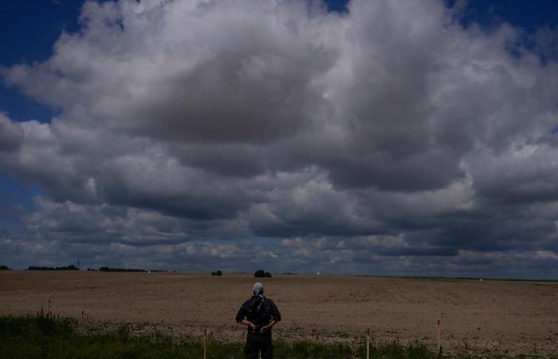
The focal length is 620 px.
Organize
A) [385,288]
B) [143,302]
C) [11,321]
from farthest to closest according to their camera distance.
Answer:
[385,288] → [143,302] → [11,321]

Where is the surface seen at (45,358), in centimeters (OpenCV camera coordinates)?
(-560, 430, 1495)

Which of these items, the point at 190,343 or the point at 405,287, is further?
the point at 405,287

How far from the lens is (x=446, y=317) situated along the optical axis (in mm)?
38812

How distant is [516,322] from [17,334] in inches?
1080

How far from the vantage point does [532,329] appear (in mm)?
32188

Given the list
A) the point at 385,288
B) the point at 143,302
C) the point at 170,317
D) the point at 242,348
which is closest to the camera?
the point at 242,348

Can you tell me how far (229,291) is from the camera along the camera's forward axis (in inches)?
2375

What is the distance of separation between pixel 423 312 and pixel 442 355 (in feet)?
76.3

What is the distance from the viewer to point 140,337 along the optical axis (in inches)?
869

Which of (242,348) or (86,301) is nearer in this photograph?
(242,348)

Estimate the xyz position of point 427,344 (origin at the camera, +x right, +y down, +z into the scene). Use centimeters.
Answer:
(564, 624, 2359)

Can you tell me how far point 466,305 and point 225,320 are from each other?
74.4 feet

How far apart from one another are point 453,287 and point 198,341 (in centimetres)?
5318

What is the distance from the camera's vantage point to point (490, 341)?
2569cm

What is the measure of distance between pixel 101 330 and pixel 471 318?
2335 cm

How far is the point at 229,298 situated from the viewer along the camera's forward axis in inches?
2064

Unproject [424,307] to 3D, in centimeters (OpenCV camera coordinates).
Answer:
(1071, 942, 4584)

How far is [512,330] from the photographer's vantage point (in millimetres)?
31172

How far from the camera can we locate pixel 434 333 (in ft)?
93.3

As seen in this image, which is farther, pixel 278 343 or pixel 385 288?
pixel 385 288

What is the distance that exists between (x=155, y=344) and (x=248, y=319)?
302 inches

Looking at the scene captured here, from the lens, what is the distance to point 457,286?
242 ft
